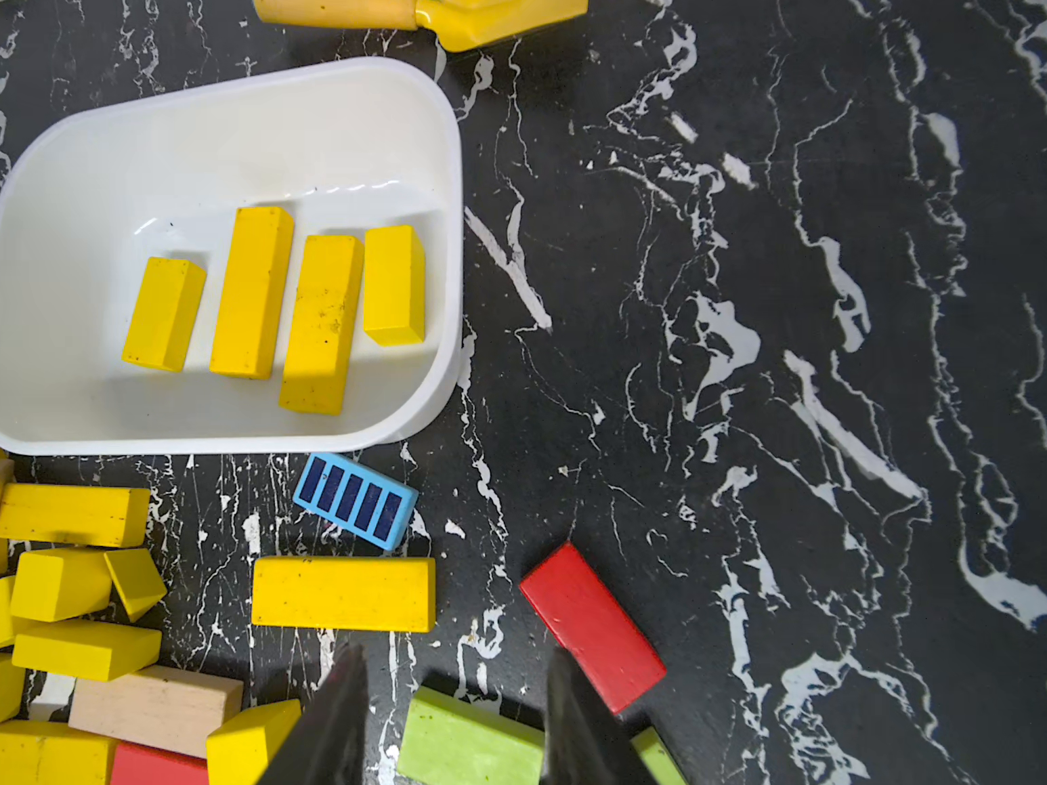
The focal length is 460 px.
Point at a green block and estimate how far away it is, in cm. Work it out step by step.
Pixel: (475, 754)
Opposite edges: (405, 730), (538, 780)
Size in pixels = sqrt((538 - 405)^2 + (780 - 730)^2) = 142 px
Actual size: about 5.9 cm
Distance from the camera = focal length * actual size / size in pixels = 460 * 5.9 / 142 = 19.1 cm
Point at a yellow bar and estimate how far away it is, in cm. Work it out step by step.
Pixel: (263, 227)
Opposite edges: (239, 376), (267, 207)
Size in pixels = sqrt((267 - 239)^2 + (376 - 207)^2) = 171 px
Actual size: about 9.1 cm
Distance from the camera = focal length * actual size / size in pixels = 460 * 9.1 / 171 = 24.5 cm
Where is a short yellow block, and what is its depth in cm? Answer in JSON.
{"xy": [330, 590], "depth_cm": 21.8}
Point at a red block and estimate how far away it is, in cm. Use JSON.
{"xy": [592, 628], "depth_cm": 19.2}
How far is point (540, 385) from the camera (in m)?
0.229
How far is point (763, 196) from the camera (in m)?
0.221
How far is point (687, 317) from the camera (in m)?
0.219
